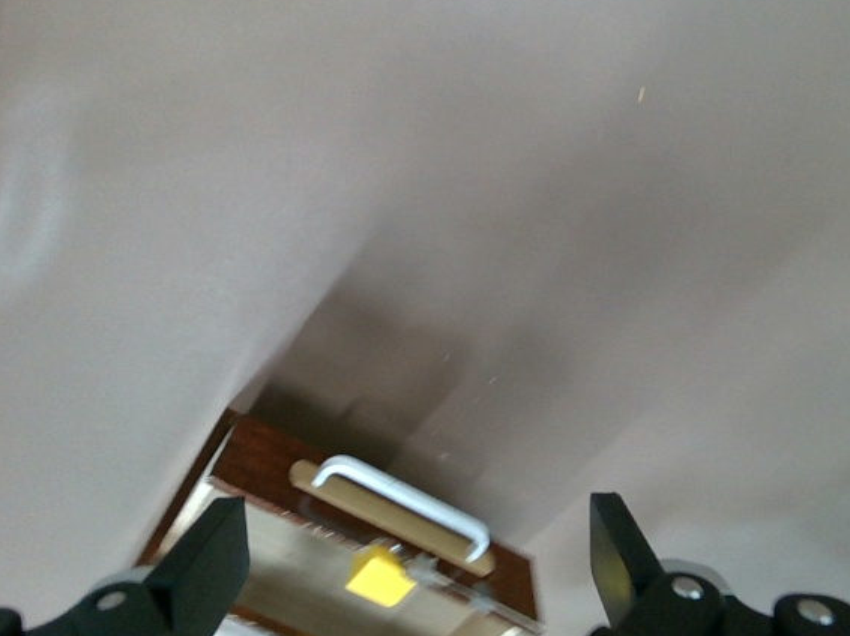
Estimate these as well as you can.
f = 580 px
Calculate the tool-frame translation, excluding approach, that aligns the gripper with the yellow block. Move the gripper 0.055 meters left and 0.233 meters down.
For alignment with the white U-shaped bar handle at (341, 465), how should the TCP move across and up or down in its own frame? The sideways and vertical offset from the gripper's axis to the white U-shaped bar handle at (341, 465) is 0.082 meters left and 0.121 meters down.
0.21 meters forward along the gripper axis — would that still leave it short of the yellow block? Yes
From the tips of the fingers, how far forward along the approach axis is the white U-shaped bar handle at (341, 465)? Approx. 0.308 meters.
